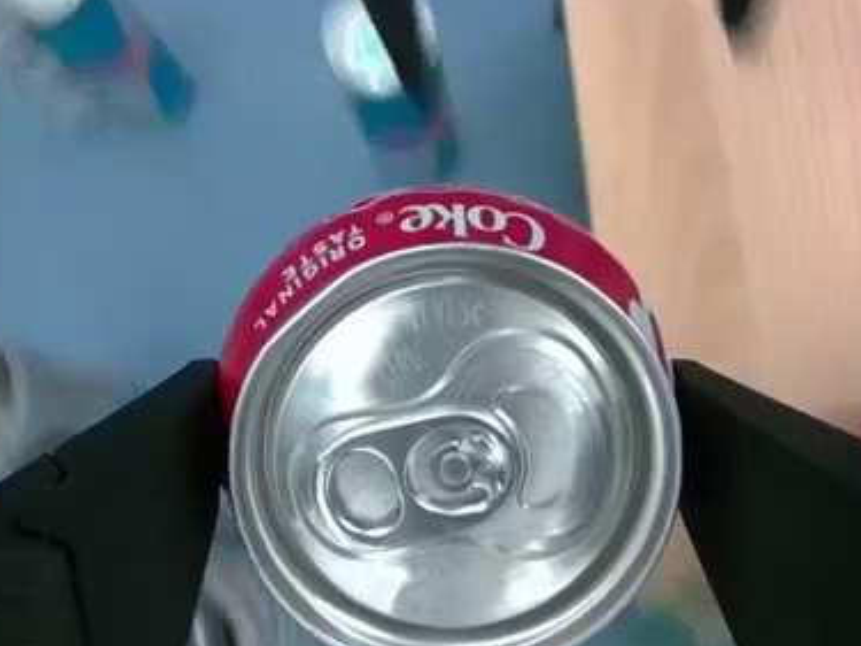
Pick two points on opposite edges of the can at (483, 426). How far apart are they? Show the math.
Real size: about 5.3 cm
Opposite edges: (231, 452), (675, 408)
Size in the image = sqrt((675 - 231)^2 + (452 - 408)^2) = 446 px
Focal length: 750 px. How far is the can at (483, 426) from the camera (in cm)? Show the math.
Depth = focal length * real size / size in the image = 750 * 5.3 / 446 = 8.9 cm
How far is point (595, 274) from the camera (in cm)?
8.9
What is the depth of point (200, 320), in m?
0.460
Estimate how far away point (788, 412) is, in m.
0.086
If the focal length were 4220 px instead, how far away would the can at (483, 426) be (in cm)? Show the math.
Depth = focal length * real size / size in the image = 4220 * 5.3 / 446 = 50.1 cm
